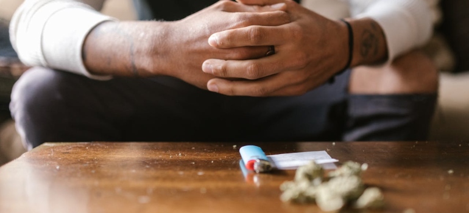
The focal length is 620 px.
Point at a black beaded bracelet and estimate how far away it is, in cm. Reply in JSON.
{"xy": [349, 52], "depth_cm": 67.8}
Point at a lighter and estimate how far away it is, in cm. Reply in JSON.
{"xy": [255, 159], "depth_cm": 50.0}
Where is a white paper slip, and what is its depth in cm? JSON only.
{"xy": [302, 160], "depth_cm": 52.3}
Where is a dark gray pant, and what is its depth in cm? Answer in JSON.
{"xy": [202, 113], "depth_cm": 75.3}
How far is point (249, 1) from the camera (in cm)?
65.1
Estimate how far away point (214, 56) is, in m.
0.61
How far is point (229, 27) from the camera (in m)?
0.61
